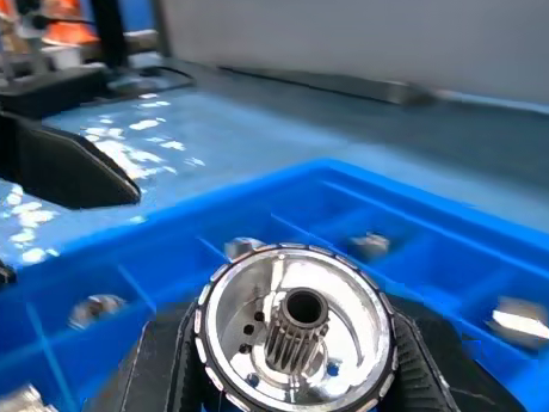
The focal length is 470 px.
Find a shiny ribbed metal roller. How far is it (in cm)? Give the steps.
Position in the image: (295, 346)
Endpoints: (199, 360), (391, 339)
Size in the image = √((391 - 199)² + (360 - 339)²) = 193 px
Physical size ≈ 3.2 cm
Distance = focal length × physical size / size in the image = 470 × 3.2 / 193 = 7.8 cm
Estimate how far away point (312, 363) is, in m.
0.076
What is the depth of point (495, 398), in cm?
6.4
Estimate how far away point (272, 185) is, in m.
0.328
